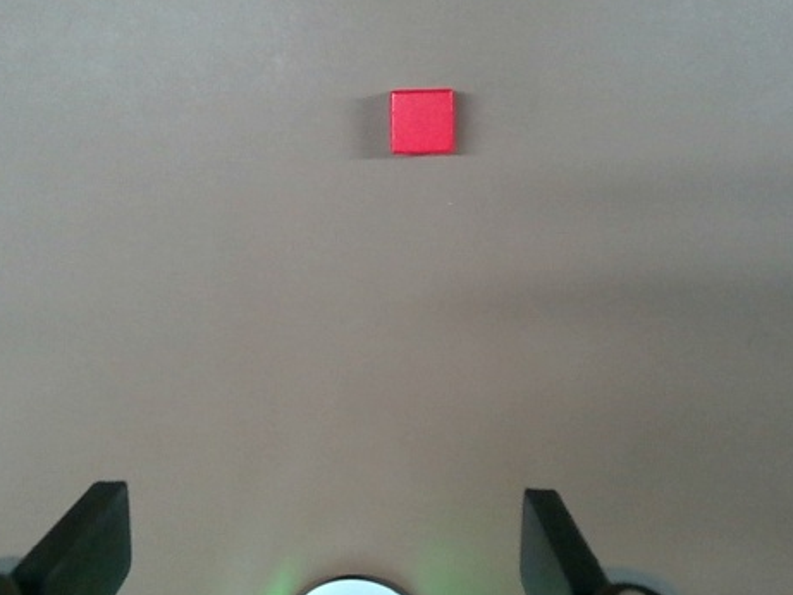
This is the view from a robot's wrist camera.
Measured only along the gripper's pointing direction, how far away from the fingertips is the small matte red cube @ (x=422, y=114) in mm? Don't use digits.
three hundred eighty-one millimetres
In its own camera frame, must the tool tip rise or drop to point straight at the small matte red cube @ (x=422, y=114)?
up
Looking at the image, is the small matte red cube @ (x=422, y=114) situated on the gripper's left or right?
right
